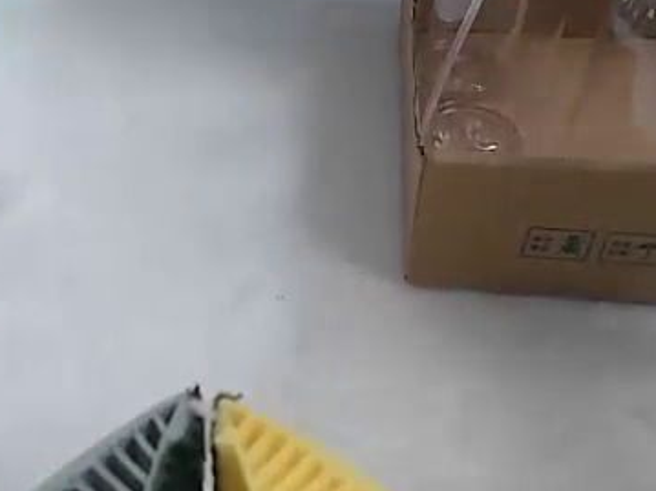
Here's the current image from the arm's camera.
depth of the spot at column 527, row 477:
8.8 inches
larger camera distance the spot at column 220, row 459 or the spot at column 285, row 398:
the spot at column 285, row 398
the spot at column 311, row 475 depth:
4.3 inches
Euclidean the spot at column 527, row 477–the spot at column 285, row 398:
2.7 inches
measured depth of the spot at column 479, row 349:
9.9 inches
